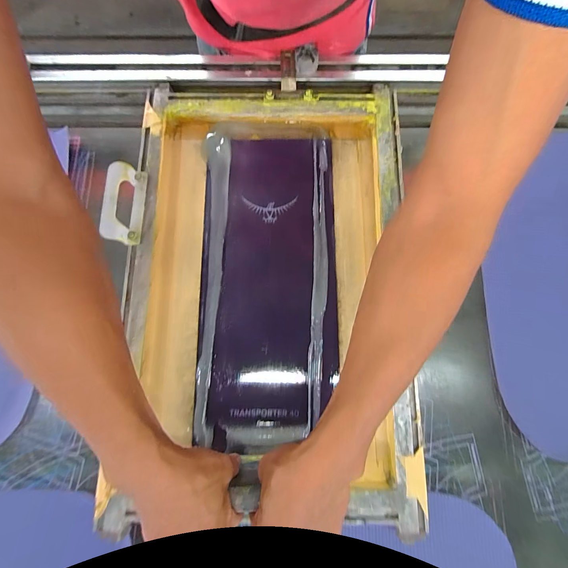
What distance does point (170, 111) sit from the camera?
48.9cm

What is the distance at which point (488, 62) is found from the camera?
15.6 centimetres

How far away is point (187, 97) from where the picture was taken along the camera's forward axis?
19.52 inches

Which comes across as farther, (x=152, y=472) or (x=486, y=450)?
(x=486, y=450)

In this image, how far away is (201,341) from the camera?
448mm

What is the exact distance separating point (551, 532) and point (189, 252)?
25.22 inches

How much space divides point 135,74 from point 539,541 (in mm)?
922

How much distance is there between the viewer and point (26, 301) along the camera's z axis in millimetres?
193

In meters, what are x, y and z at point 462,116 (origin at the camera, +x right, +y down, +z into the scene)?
(0.114, -0.106, 0.180)

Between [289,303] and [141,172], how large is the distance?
31.2 cm

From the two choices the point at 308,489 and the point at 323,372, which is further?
the point at 323,372

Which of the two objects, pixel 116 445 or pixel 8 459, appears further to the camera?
pixel 8 459

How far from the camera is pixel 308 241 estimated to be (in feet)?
1.54

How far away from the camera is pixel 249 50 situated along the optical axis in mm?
490

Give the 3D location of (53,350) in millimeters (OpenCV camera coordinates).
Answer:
(-155, 45, 204)

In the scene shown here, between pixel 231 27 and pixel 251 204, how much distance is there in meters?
0.27

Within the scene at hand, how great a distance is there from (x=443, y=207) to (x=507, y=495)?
1.414 ft

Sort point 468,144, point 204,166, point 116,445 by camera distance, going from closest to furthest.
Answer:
point 468,144
point 116,445
point 204,166

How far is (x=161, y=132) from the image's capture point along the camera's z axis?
47.9cm

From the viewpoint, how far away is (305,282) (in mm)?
459

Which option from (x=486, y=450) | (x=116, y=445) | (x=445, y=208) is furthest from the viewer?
(x=486, y=450)

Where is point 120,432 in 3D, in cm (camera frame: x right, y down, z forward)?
(-12.7, 11.6, 23.6)

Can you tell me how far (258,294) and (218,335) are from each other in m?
0.09
